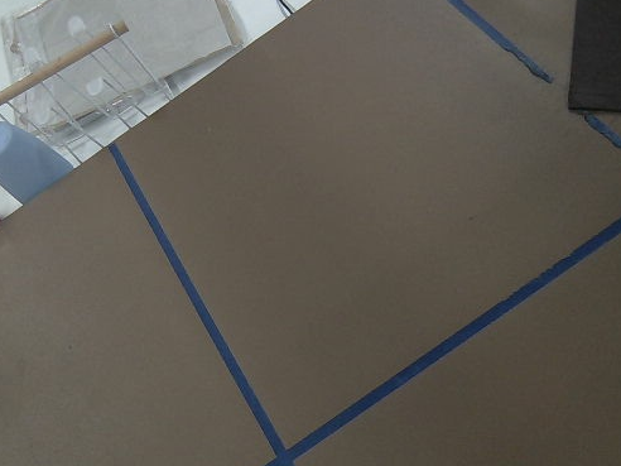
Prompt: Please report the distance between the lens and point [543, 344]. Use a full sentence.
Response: By my estimate, point [543, 344] is 50.1 cm from the camera.

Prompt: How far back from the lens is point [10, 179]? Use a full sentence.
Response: The range from the camera to point [10, 179] is 66.3 cm.

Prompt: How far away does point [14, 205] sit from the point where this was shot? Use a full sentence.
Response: The image puts point [14, 205] at a depth of 79.5 cm.

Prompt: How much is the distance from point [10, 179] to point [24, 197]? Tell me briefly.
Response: Straight-line distance, point [10, 179] to point [24, 197]: 3.1 cm.

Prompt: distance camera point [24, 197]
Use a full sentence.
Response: Point [24, 197] is at a depth of 68.6 cm.

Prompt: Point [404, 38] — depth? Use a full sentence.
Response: The z-distance from the camera to point [404, 38] is 63.2 cm.

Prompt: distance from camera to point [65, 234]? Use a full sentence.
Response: The distance from the camera to point [65, 234] comes out to 64.5 cm.

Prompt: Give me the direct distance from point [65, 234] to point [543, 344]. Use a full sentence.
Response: The straight-line distance between point [65, 234] and point [543, 344] is 49.8 cm.

